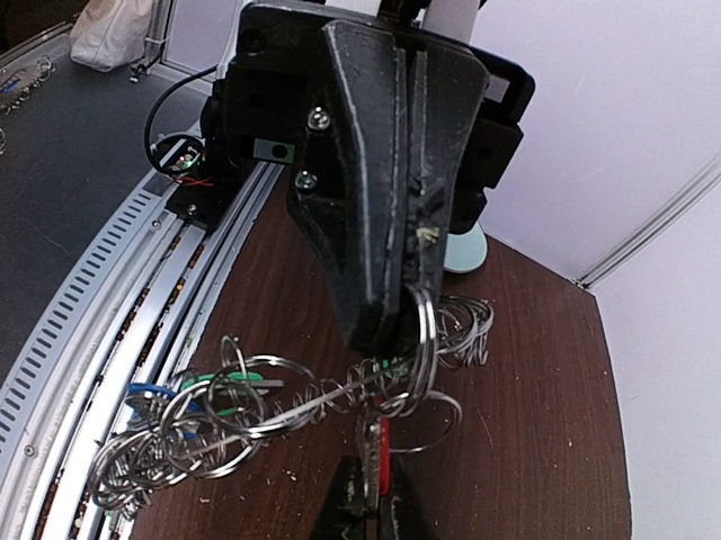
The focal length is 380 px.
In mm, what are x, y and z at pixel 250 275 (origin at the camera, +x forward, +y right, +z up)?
(414, -128, -9)

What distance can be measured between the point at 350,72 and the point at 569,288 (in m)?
0.769

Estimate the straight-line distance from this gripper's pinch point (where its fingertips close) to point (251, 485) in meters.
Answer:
0.261

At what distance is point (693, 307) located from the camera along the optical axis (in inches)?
20.20

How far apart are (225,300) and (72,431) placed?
0.206 m

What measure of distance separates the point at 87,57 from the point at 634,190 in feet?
3.308

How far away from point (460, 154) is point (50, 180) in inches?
19.29

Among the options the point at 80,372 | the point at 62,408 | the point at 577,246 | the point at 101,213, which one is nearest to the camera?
the point at 62,408

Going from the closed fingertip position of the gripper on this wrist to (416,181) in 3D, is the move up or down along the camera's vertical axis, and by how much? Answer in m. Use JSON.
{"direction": "up", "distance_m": 0.071}

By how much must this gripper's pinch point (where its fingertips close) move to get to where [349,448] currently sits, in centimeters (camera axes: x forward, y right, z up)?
(25.7, -1.7, -12.4)

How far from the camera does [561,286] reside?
700 mm

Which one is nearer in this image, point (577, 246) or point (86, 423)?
point (86, 423)

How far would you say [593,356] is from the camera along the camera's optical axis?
622 millimetres

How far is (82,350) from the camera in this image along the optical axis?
280 mm

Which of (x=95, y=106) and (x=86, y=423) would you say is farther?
(x=95, y=106)

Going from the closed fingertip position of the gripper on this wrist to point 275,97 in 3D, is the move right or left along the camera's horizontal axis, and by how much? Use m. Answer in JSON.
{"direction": "left", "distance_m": 0.030}

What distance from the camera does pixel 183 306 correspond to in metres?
0.357

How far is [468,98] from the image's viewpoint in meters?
0.085

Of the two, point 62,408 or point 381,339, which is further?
point 62,408

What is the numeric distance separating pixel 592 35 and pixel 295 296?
1.896ft

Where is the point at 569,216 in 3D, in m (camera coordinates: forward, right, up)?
(0.693, 0.411, 0.102)

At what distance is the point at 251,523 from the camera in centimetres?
26.8

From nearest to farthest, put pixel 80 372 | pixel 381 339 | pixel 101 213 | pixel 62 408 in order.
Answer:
1. pixel 381 339
2. pixel 62 408
3. pixel 80 372
4. pixel 101 213

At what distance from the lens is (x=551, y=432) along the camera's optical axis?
1.546ft

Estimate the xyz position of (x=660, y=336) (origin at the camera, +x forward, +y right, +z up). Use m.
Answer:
(0.562, 0.554, -0.131)

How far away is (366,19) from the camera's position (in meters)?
0.092

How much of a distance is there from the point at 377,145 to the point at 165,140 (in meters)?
0.505
